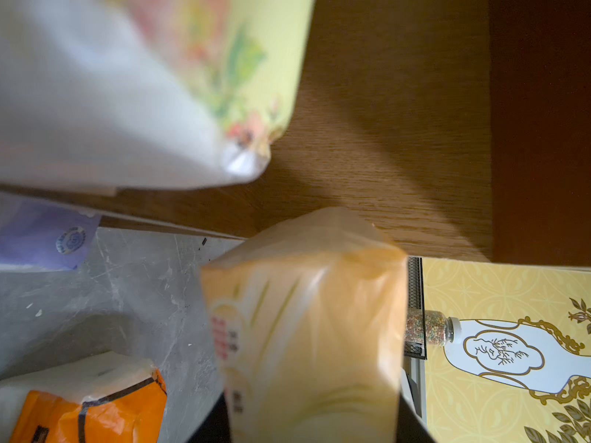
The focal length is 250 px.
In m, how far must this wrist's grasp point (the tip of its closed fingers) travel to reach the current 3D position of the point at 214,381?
0.460

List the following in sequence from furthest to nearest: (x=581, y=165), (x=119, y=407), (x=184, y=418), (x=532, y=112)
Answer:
(x=184, y=418), (x=119, y=407), (x=532, y=112), (x=581, y=165)

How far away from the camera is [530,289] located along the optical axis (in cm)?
59.4

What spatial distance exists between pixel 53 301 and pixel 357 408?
0.853ft

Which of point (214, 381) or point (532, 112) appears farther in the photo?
point (214, 381)

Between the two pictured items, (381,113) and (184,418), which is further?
(184,418)

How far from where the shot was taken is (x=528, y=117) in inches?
4.46

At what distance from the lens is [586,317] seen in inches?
21.66

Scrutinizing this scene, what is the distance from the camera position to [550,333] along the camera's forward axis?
0.552 m

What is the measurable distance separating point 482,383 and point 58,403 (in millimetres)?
722

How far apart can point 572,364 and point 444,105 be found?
738mm

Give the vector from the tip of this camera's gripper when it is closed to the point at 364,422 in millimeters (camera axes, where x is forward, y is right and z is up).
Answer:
(-40, 11, 5)

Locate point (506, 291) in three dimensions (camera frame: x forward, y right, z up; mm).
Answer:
(602, 536, -167)

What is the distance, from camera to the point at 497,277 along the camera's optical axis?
61.9cm

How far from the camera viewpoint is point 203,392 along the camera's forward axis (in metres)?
0.437

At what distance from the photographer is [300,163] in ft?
0.549

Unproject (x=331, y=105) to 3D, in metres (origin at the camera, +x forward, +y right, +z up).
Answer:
(0.168, 0.026, 0.075)

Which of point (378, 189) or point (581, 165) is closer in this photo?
point (581, 165)

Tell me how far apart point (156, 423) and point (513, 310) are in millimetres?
749

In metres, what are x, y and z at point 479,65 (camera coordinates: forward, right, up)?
(0.147, 0.116, 0.092)

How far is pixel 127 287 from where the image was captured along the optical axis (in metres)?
0.277

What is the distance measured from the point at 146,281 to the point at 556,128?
1.189ft

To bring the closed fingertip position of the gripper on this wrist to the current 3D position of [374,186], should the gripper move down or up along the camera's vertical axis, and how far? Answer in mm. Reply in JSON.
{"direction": "up", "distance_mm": 69}

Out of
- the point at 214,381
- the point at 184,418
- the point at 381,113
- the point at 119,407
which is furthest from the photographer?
the point at 214,381

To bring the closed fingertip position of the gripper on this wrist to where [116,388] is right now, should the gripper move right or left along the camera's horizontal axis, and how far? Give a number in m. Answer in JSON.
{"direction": "left", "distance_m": 0.138}

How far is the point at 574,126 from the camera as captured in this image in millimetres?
89

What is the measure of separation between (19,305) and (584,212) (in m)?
0.327
